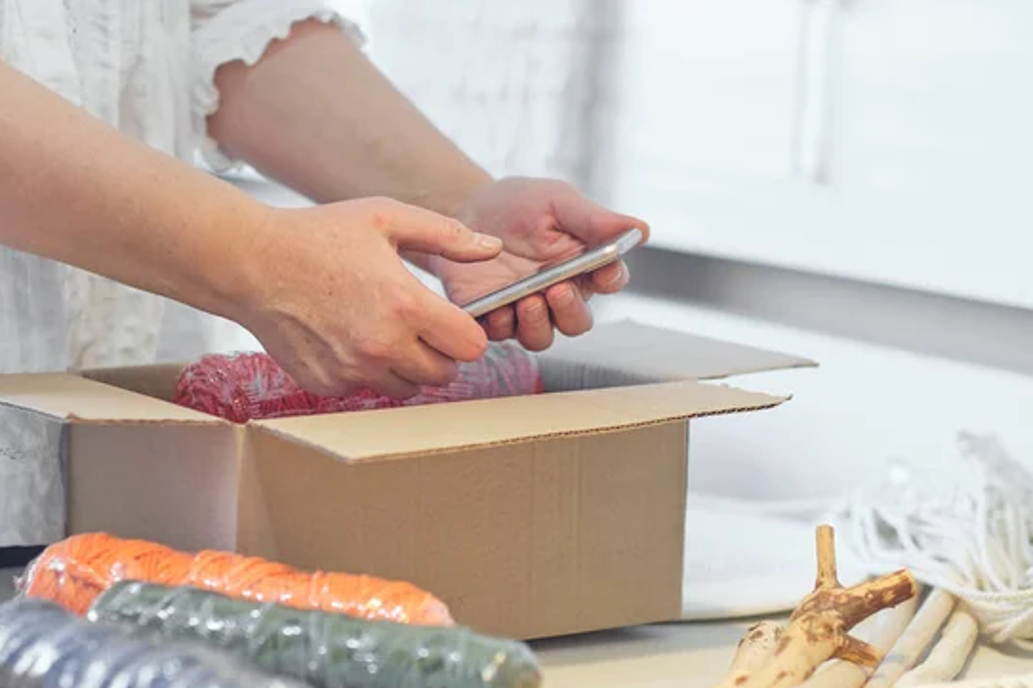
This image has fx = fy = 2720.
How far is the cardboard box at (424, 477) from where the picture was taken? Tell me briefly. Approximately 4.7 feet.
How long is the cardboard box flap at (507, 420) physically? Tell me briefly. I'd put the cardboard box flap at (507, 420) at 0.9 feet.
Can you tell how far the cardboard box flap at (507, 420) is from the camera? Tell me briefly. The cardboard box flap at (507, 420) sits about 4.6 feet away.
